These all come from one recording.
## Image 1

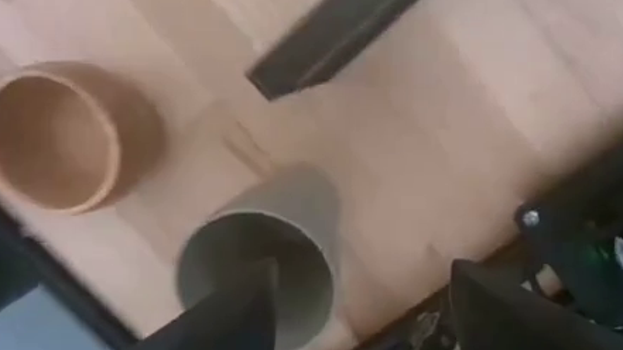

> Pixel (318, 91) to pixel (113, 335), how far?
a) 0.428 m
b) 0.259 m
b
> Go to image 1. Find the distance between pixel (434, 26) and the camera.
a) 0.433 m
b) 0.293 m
b
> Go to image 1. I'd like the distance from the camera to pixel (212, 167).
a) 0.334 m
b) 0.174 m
a
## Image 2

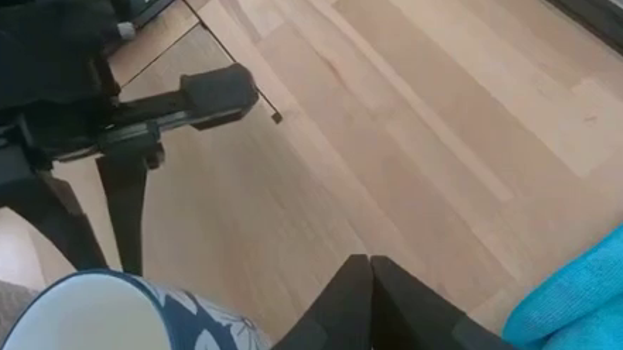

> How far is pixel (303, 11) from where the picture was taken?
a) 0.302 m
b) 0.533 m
b
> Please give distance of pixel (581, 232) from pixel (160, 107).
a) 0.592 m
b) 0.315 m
b
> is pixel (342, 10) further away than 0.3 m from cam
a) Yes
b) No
a
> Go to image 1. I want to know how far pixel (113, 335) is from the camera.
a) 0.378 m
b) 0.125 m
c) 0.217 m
a
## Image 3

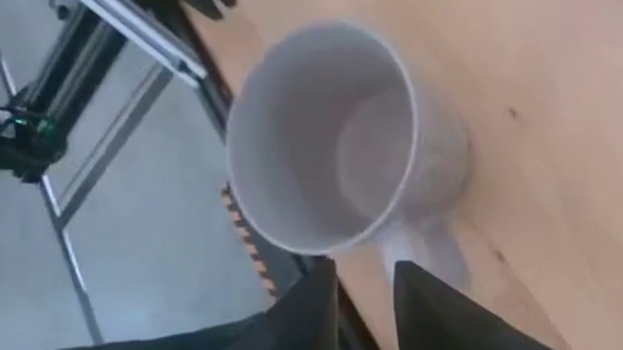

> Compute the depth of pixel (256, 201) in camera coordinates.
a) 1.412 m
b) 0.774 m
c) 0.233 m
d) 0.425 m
c
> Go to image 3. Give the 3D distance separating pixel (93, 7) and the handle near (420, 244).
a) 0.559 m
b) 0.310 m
b
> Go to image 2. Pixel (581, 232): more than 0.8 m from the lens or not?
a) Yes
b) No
b
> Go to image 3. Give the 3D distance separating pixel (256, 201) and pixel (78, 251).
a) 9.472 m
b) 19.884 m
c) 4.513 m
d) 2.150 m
d
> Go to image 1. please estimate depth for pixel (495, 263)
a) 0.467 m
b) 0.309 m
b
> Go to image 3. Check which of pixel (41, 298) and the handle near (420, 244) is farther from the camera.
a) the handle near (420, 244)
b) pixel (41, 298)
b
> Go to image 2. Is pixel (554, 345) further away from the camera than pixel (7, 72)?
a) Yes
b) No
a
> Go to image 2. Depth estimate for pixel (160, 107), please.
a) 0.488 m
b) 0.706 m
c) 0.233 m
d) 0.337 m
c
